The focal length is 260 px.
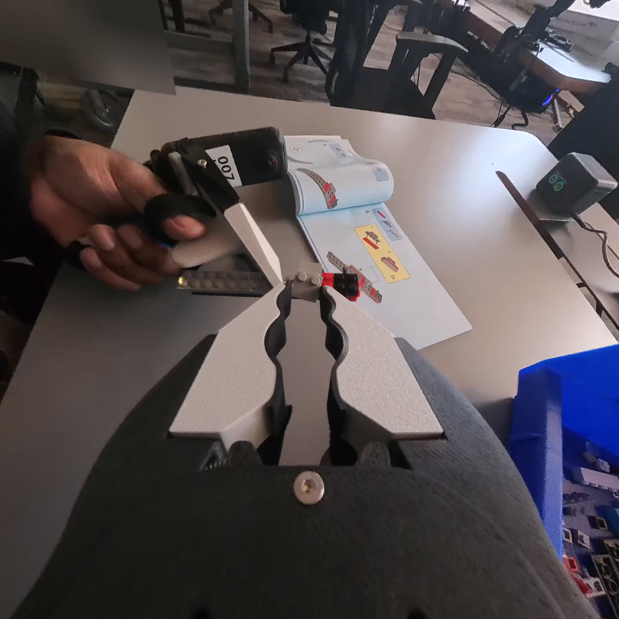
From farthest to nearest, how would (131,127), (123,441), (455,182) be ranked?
(455,182)
(131,127)
(123,441)

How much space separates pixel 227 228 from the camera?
0.18 metres

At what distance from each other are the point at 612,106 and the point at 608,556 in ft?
4.13

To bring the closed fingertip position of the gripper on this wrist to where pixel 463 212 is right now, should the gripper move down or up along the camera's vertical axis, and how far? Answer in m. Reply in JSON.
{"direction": "up", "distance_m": 0.125}

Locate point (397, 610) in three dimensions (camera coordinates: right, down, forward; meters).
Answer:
(0.013, 0.044, 0.038)

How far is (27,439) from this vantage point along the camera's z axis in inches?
6.76

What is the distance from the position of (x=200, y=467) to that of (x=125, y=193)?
0.624 ft

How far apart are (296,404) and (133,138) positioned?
39.2 cm

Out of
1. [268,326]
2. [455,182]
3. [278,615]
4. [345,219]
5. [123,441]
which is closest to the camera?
[278,615]

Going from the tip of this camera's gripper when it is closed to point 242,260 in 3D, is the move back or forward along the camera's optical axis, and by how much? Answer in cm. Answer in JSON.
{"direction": "forward", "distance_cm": 4.1}

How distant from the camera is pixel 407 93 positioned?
1268 mm

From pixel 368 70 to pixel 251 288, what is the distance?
1.63 m

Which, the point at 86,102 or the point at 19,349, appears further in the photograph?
the point at 86,102

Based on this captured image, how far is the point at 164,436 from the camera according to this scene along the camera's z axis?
0.06m

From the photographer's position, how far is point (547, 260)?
0.35 meters

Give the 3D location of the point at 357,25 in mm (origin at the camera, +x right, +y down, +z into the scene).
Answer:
(163, -970, 888)

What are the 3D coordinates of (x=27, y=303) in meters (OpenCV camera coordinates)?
(-0.261, -0.006, 0.240)

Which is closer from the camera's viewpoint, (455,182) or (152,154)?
(152,154)

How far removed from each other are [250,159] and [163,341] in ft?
0.60

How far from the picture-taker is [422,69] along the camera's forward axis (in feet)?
9.51

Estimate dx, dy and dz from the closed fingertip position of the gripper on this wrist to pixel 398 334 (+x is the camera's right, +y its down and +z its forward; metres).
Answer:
(0.089, 0.040, 0.102)

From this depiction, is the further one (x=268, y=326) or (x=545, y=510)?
(x=545, y=510)

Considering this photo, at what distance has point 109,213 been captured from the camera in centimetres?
18.6

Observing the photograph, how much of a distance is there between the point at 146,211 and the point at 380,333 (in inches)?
6.51

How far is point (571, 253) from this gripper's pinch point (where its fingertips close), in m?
0.43

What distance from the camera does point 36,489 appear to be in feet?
0.53

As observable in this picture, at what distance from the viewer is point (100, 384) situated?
0.638 ft
